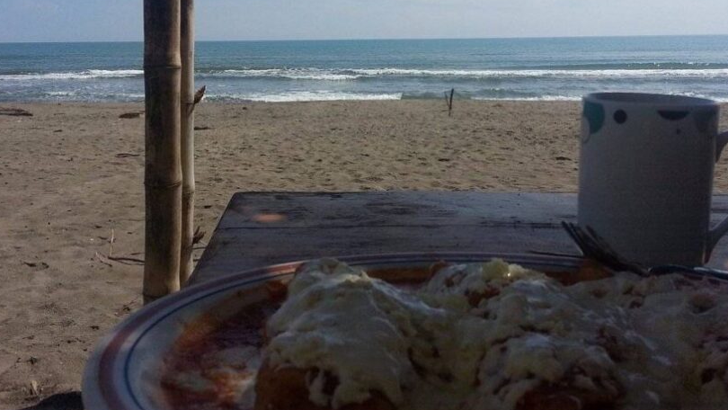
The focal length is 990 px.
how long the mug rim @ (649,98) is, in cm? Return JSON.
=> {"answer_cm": 8.2}
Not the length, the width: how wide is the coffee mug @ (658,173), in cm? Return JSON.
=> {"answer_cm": 9.6}
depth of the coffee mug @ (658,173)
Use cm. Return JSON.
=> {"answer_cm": 56.8}
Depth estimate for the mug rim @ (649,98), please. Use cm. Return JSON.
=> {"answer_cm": 59.9}
